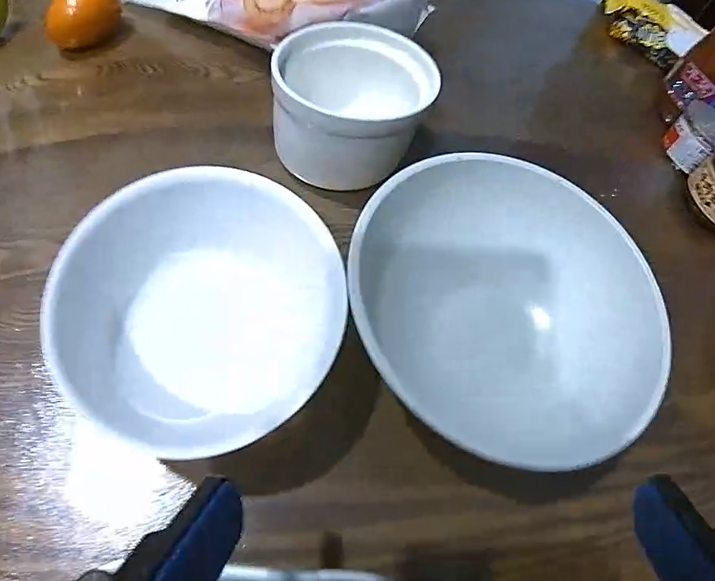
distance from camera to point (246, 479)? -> It's 182mm away.
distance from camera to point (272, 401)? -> It's 173mm away.
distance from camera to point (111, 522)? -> It's 163mm away.
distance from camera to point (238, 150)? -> It's 265mm away.
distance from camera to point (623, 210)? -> It's 300mm away.
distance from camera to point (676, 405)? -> It's 231mm away.
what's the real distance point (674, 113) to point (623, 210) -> Close to 165mm.
